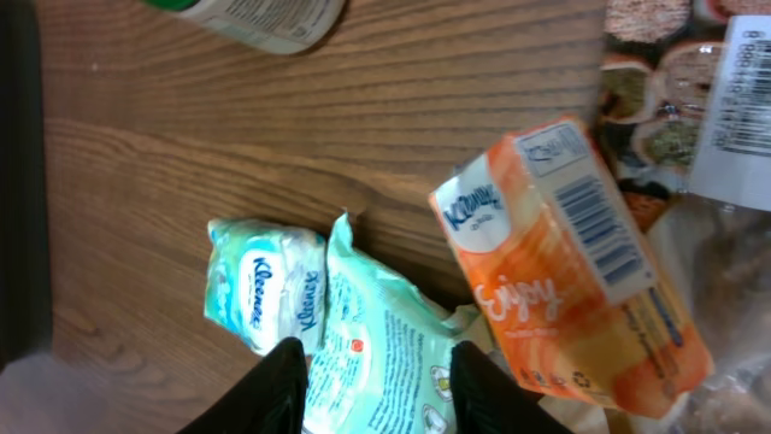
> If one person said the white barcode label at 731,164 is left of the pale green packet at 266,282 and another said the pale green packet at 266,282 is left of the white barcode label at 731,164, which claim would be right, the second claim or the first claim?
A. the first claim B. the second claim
B
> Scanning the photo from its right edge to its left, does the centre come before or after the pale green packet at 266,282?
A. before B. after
A
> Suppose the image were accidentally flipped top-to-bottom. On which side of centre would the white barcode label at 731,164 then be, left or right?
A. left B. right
B
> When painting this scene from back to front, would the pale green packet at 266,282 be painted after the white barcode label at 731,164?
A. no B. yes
A
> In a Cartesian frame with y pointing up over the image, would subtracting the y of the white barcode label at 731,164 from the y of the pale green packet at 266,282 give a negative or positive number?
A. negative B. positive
A
